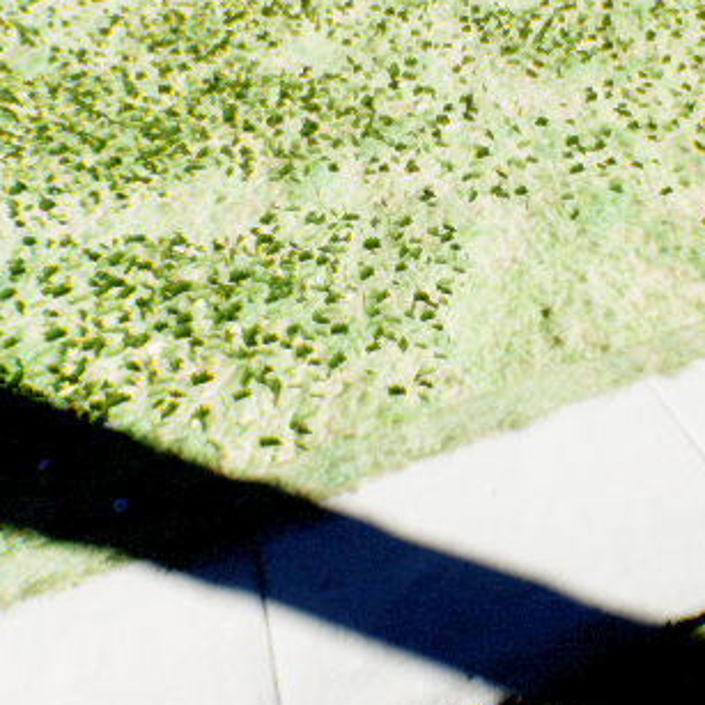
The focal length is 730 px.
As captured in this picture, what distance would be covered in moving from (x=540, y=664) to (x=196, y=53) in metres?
6.26

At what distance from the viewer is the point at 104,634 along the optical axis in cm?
363

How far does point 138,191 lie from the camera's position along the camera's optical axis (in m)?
5.83

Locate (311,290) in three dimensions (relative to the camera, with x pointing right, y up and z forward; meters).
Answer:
(-0.26, 0.43, 4.93)

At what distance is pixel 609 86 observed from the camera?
6.09 m

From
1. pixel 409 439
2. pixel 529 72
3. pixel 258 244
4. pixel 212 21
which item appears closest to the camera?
pixel 409 439

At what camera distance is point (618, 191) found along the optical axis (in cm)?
518

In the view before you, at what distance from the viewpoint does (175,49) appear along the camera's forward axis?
7.19 metres

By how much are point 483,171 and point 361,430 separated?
2.45 metres

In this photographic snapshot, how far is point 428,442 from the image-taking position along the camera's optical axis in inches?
156

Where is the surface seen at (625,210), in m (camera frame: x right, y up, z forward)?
(1.99, 1.03, 5.07)

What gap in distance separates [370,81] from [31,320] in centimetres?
348

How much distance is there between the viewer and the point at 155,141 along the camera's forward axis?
20.4ft

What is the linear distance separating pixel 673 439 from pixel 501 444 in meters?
0.90

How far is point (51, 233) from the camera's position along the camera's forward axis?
5617 mm

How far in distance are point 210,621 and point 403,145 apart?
12.2 feet

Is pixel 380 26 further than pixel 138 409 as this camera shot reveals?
Yes

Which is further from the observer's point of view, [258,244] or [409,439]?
[258,244]

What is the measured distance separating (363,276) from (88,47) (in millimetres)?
4600

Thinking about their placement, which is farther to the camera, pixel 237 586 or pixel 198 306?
pixel 198 306

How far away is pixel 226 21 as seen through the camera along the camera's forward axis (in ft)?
24.6

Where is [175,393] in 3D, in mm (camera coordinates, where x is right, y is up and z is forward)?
(-980, -199, 4492)

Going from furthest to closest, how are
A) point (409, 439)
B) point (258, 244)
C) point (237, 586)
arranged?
point (258, 244) → point (409, 439) → point (237, 586)
